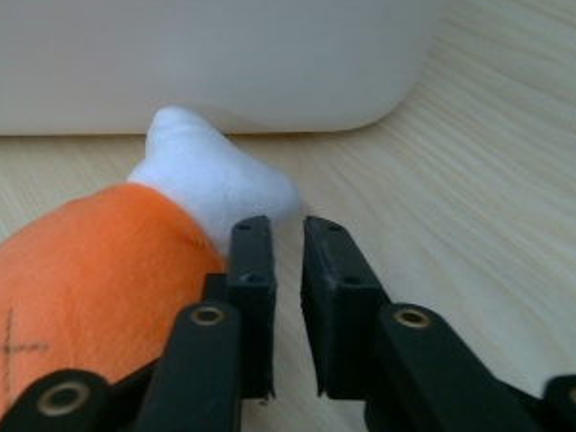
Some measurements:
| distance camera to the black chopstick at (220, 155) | not in the image |
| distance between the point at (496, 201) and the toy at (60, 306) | 14.8 cm |
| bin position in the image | (127, 56) |
